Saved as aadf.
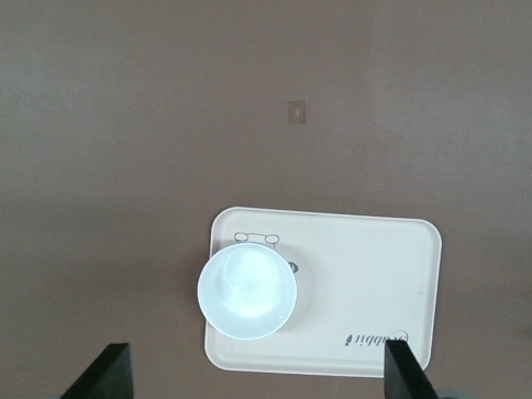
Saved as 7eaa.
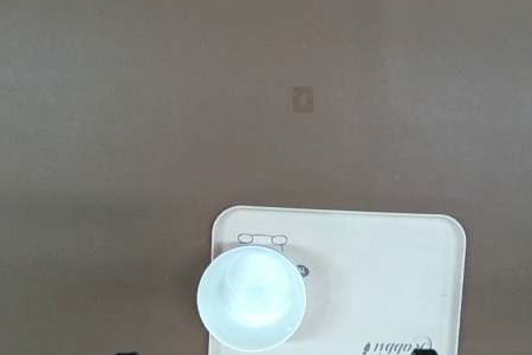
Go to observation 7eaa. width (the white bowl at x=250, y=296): 12.0cm
